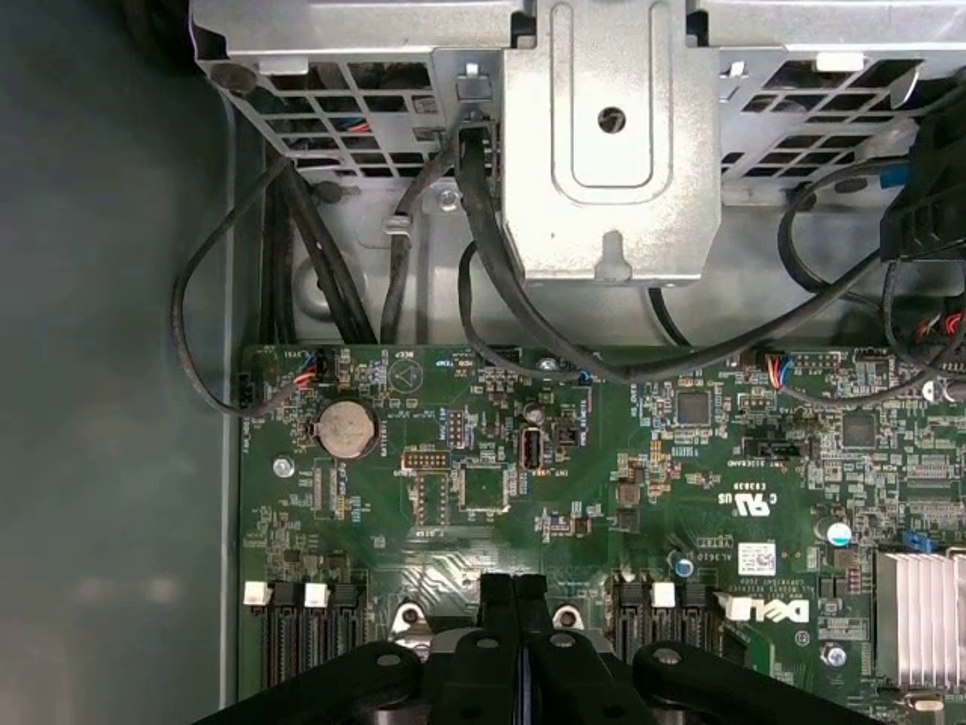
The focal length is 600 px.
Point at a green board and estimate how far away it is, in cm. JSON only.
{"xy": [702, 467], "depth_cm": 21.1}
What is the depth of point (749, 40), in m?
0.135
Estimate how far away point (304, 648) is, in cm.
21.0
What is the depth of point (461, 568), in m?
0.212
